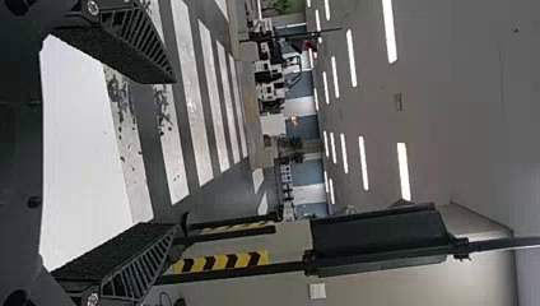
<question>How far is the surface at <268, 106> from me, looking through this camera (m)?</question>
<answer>10.27 m</answer>
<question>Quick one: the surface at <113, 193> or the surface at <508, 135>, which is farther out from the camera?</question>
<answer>The surface at <508, 135></answer>
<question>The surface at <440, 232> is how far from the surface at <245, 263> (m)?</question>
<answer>1.45 m</answer>
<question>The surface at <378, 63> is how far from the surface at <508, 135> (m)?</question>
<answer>2.91 m</answer>
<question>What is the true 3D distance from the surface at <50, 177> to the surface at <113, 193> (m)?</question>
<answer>0.15 m</answer>
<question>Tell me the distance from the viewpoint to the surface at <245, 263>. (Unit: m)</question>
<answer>2.25 m</answer>
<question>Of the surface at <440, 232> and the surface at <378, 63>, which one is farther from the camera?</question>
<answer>The surface at <378, 63></answer>
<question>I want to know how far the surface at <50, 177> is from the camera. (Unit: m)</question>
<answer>0.44 m</answer>
